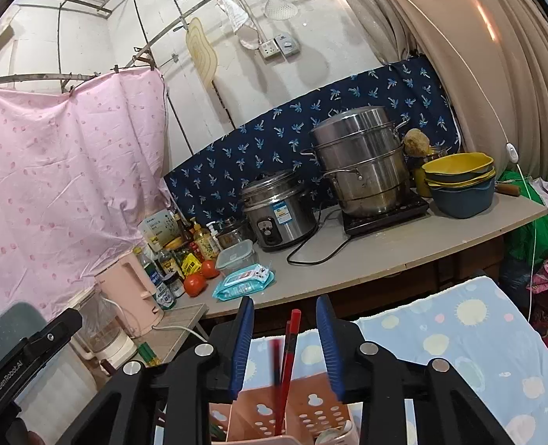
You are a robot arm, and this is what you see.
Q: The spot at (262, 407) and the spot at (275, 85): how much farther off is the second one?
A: Roughly 85.1 centimeters
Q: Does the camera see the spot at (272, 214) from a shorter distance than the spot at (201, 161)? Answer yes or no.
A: Yes
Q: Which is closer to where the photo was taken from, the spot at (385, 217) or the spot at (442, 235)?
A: The spot at (442, 235)
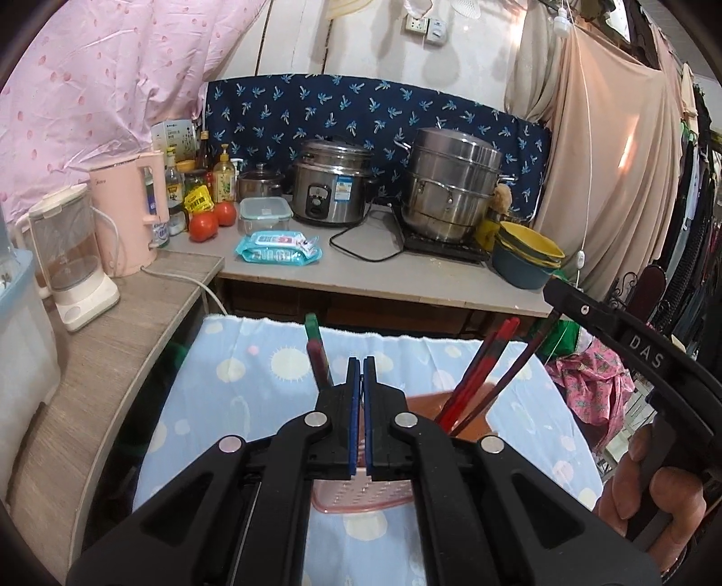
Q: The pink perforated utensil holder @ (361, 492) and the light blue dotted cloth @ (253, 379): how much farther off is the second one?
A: Roughly 16.1 centimeters
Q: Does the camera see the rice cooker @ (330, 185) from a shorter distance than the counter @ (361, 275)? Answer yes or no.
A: No
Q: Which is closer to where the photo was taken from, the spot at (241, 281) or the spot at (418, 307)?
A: The spot at (241, 281)
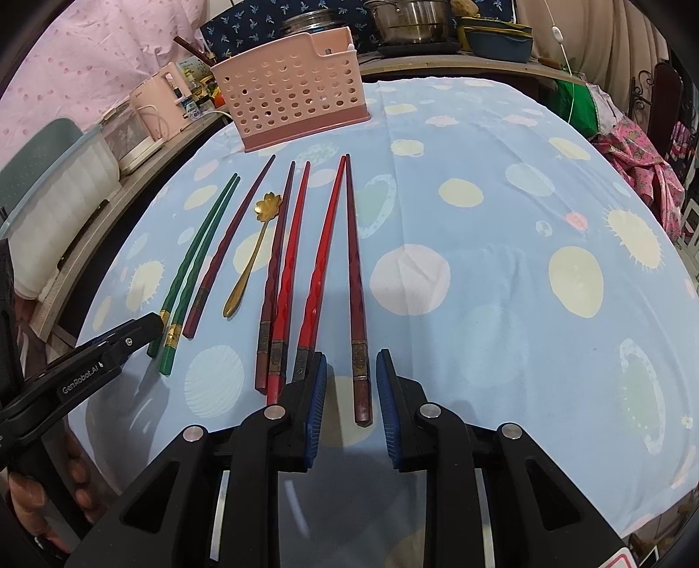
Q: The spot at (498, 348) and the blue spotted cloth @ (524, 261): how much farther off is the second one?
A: Roughly 2.1 centimeters
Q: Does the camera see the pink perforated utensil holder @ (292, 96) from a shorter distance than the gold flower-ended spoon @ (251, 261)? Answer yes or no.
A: No
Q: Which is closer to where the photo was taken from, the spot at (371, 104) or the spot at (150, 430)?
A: The spot at (150, 430)
